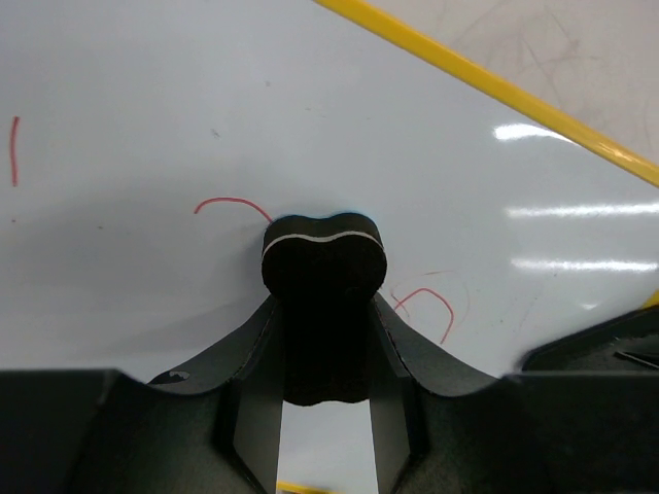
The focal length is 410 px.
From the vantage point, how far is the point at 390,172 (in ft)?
0.435

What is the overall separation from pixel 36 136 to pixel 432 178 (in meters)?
0.124

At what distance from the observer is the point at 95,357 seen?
6.35 inches

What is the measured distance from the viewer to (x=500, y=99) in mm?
125

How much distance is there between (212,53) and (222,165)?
3.2 cm

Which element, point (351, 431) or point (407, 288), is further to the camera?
point (351, 431)

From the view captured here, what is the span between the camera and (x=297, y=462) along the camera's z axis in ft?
0.655

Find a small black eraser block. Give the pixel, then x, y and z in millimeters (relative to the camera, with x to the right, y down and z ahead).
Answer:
(322, 257), at (-3, 1, 124)

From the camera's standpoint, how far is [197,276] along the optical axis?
0.482ft

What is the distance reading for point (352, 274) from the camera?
12.6 centimetres

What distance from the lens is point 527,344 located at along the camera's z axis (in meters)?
0.172

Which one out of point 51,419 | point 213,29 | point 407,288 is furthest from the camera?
point 407,288

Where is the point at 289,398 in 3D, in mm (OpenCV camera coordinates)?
(-15, 51, 143)

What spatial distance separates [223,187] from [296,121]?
32mm

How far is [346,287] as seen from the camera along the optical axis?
127 mm

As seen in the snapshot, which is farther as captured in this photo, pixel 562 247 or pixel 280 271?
pixel 562 247

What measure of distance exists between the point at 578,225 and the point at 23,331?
0.212 m

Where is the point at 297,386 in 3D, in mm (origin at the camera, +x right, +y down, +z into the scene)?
(-12, 46, 141)
